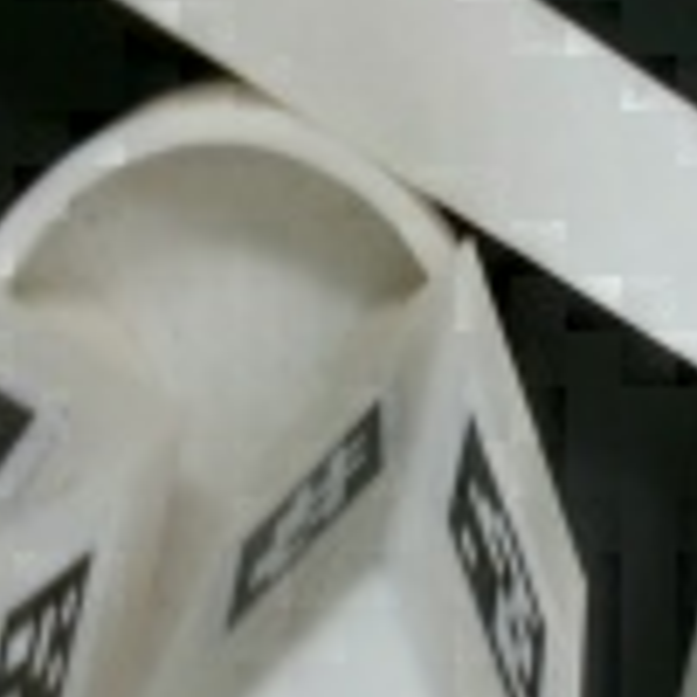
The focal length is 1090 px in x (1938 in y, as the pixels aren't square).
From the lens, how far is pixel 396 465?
11.4cm

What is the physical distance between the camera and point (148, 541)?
0.523 ft

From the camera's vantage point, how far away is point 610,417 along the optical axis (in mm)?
194

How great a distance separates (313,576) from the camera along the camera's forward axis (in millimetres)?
111

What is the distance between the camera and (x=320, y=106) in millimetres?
156

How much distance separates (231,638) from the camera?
0.117m

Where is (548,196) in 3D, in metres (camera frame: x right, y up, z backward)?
(0.029, 0.013, -0.158)

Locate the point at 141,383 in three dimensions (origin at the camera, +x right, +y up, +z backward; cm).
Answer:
(-2.9, -0.3, -16.2)

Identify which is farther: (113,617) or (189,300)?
(189,300)

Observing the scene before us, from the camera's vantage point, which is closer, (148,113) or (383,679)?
(383,679)

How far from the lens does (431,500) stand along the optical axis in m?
0.114

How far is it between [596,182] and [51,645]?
8.2 cm

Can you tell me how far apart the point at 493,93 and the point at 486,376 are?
0.084 feet

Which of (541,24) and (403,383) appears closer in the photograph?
(403,383)

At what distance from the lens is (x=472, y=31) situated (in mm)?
155

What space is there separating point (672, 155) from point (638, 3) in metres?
0.033

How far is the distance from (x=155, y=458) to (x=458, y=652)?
0.190 feet

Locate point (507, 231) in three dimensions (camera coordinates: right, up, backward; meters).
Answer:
(0.023, 0.010, -0.159)

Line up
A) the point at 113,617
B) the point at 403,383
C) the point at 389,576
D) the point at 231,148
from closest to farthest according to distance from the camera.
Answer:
the point at 389,576 → the point at 403,383 → the point at 113,617 → the point at 231,148

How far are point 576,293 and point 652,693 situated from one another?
0.153 ft

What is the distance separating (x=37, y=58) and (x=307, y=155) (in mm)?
54

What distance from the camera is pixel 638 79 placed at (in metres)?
0.157

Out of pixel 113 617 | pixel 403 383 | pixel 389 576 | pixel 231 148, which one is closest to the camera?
pixel 389 576
